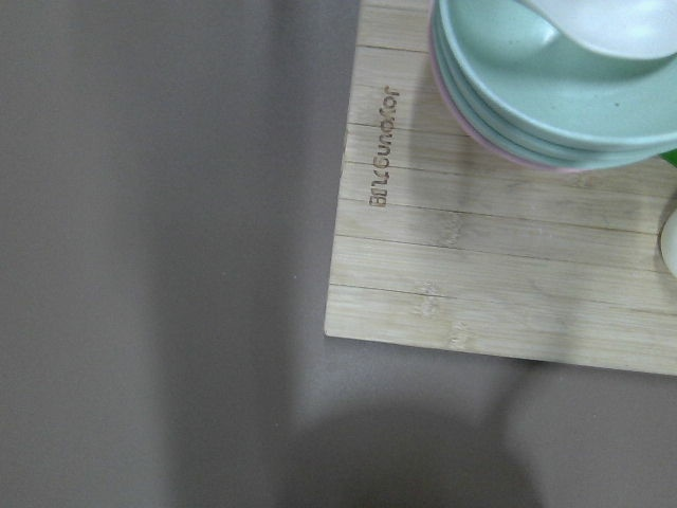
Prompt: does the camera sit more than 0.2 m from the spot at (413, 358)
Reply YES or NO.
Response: YES

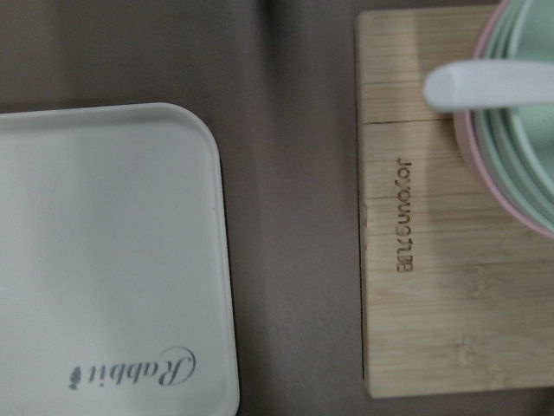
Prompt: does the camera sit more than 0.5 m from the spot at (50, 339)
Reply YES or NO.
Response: NO

